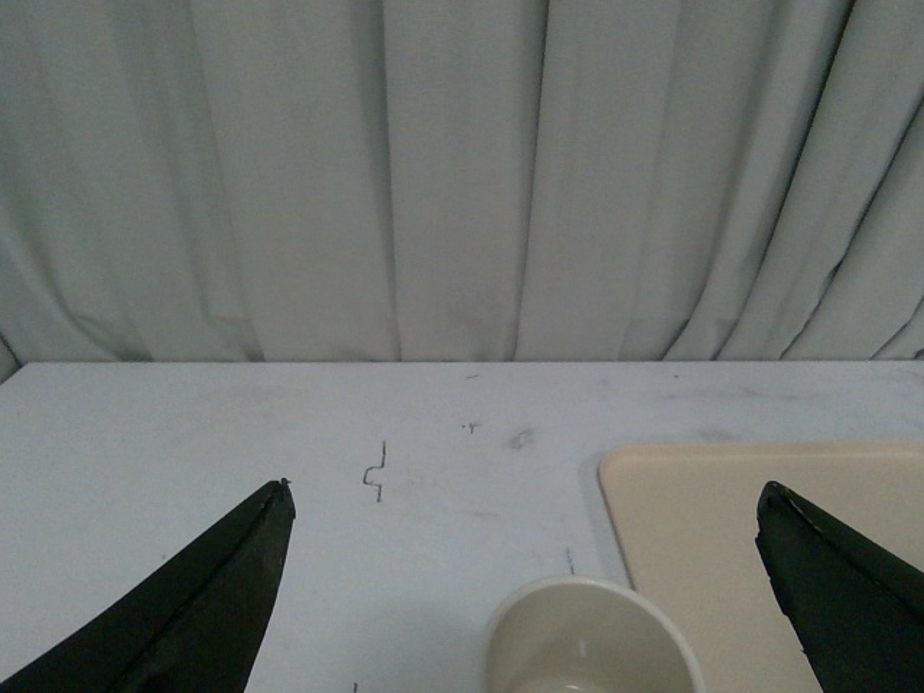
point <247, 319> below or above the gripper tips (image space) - above
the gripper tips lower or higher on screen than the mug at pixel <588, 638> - higher
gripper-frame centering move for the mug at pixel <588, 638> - 2.3 inches right / 8.3 inches down
